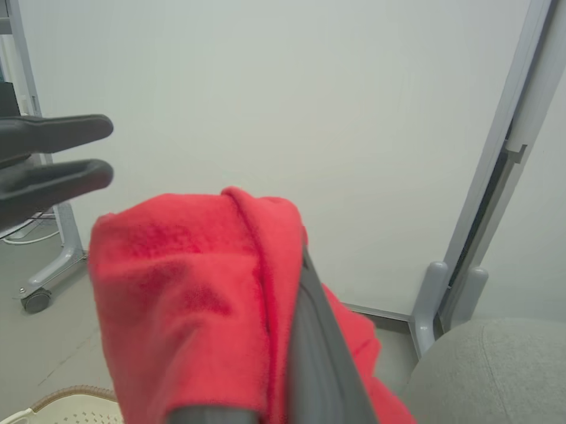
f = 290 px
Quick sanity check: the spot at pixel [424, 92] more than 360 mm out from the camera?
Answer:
Yes.
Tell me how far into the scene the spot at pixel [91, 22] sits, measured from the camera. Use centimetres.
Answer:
55.1 cm.
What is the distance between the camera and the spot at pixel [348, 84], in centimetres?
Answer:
51.0 cm.
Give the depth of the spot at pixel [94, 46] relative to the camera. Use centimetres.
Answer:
57.1 cm.
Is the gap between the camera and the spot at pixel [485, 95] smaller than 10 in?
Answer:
No.
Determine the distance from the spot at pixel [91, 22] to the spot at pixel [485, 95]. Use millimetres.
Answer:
751 mm.
